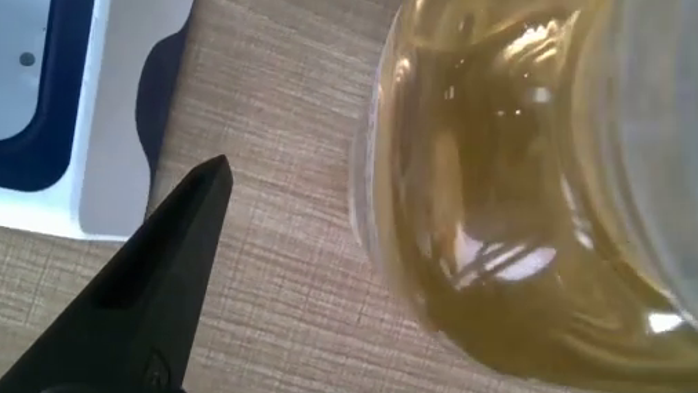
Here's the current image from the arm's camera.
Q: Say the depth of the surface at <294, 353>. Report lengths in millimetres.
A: 175 millimeters
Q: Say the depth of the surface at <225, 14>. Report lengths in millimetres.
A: 179 millimeters
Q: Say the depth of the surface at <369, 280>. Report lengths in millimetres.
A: 178 millimeters
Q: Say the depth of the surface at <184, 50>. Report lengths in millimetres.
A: 177 millimeters
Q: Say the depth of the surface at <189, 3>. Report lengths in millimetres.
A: 173 millimeters
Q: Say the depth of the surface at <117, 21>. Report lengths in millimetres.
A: 132 millimeters
